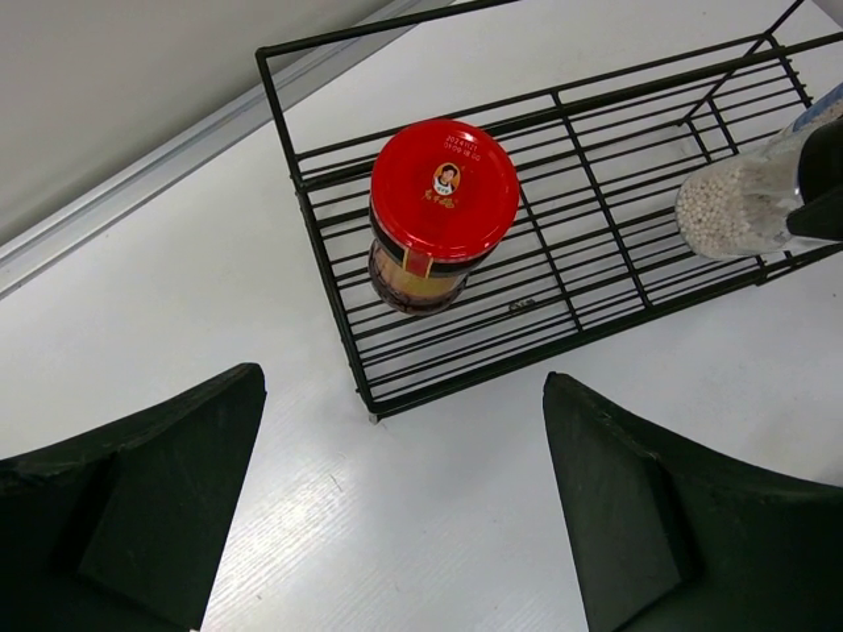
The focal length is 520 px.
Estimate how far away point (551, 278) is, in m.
0.515
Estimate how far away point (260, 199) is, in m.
0.508
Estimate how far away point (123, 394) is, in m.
0.457
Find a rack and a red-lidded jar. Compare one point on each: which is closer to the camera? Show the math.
Rack: at (593, 262), depth: about 52.4 cm
Red-lidded jar: at (443, 207), depth: about 22.3 cm
Compare the depths: 22.3 < 52.4
Closer: red-lidded jar
